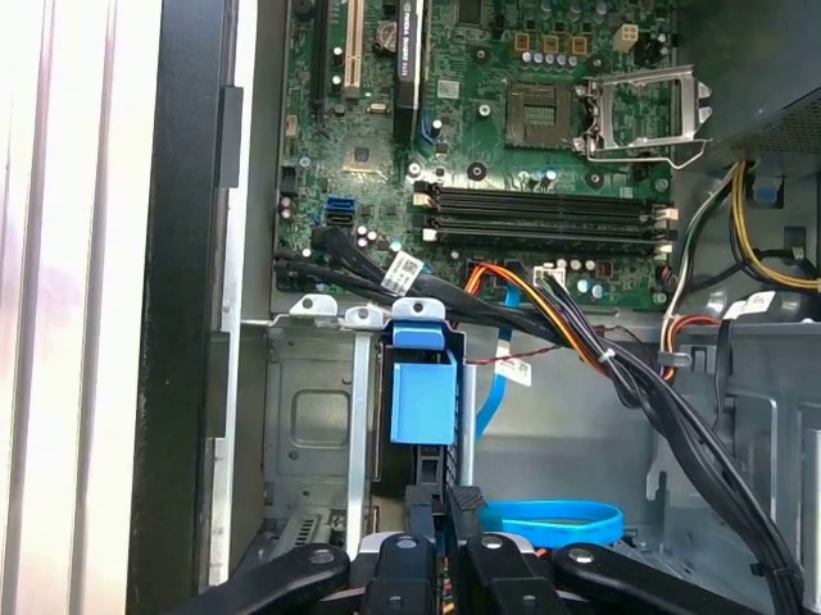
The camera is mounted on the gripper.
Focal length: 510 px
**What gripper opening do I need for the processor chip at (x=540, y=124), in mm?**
41 mm.

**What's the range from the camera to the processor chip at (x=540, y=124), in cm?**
31.6 cm.

